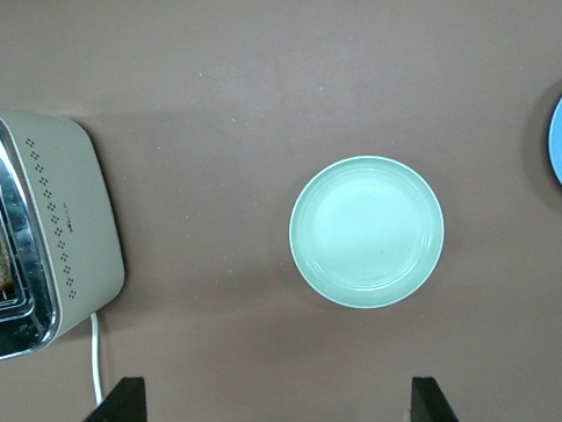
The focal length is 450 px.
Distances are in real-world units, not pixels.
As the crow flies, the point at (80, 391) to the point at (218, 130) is forty-two centimetres.
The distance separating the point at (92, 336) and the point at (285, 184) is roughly thirty-four centimetres.
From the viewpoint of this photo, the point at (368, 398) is sixty-three centimetres away.
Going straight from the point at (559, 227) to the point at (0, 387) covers eighty-one centimetres.
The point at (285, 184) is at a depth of sixty centimetres.
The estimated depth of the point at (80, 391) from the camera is sixty-five centimetres.
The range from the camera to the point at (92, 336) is sixty-four centimetres.
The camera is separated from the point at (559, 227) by fifty-eight centimetres.
